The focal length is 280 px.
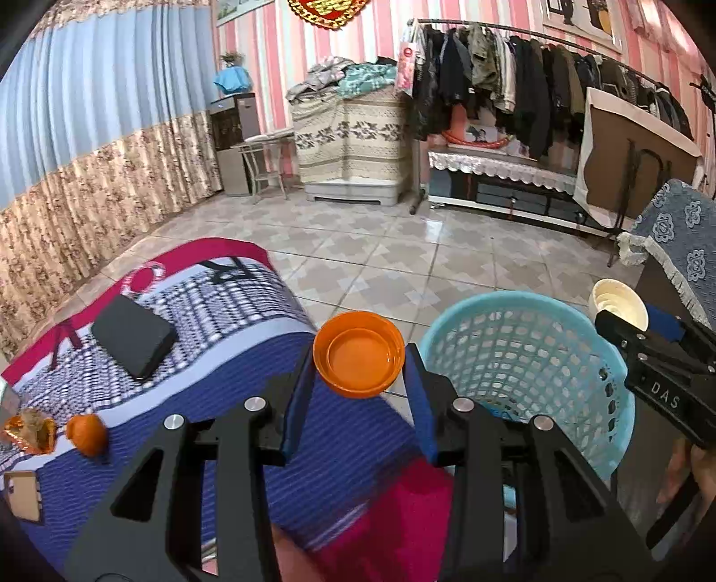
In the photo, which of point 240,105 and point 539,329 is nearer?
point 539,329

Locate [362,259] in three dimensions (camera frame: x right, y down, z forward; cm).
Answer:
(2.2, -12.4, 134.2)

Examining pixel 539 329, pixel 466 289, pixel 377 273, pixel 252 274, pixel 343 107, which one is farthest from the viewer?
pixel 343 107

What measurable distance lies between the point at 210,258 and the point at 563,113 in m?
1.839

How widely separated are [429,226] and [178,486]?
66.29 inches

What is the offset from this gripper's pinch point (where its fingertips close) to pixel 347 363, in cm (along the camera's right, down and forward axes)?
(-0.4, -0.1, -1.6)

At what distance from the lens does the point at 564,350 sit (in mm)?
282

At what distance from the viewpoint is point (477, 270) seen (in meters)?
1.217

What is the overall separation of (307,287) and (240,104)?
2.055 m

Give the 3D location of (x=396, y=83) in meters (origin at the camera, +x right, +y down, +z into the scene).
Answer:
(0.233, -1.212, 1.328)

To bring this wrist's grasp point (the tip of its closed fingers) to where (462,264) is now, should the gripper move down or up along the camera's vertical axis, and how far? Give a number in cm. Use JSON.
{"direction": "up", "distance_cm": 13.4}

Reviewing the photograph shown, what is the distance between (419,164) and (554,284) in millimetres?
1317

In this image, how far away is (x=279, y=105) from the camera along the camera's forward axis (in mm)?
2126

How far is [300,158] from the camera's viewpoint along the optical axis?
189.5cm

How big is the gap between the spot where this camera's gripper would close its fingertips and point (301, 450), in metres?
0.104

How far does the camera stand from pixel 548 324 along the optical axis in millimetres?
292

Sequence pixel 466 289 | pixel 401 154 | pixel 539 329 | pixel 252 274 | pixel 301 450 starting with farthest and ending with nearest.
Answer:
pixel 401 154
pixel 466 289
pixel 252 274
pixel 539 329
pixel 301 450

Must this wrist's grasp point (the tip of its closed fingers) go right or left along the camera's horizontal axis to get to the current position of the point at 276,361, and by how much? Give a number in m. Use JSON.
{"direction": "left", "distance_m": 0.074}

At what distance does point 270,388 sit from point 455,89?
5.573 feet

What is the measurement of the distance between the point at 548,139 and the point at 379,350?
1.786m

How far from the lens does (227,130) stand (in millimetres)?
2137

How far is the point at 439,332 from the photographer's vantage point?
0.270 m

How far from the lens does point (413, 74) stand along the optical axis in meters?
1.253

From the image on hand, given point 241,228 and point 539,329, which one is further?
point 241,228

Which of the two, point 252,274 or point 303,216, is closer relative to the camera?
point 252,274

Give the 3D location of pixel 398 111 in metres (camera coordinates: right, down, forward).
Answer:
(0.259, -1.106, 1.502)

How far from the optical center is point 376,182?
180.0 cm
